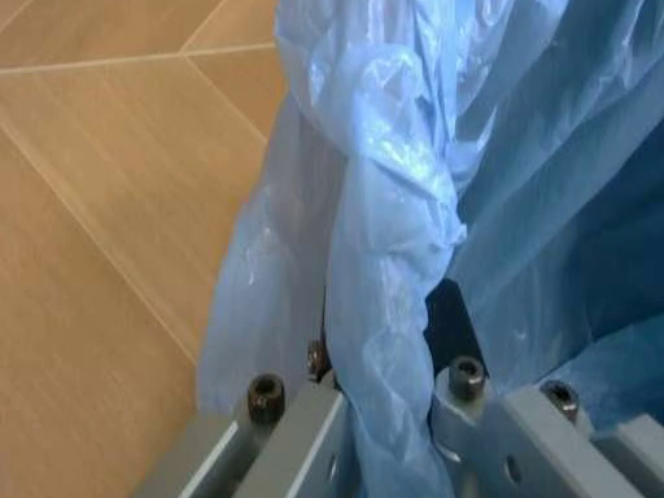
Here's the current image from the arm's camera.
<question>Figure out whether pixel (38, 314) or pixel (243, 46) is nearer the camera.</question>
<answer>Pixel (38, 314).</answer>
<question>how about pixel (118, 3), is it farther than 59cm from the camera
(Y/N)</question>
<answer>N.</answer>
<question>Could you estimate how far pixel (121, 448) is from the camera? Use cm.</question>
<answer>30.8cm.</answer>
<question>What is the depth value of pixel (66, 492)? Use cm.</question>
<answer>30.1cm.</answer>
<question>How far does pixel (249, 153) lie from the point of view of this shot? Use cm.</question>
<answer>36.1cm.</answer>
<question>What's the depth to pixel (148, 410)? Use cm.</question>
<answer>31.4cm.</answer>
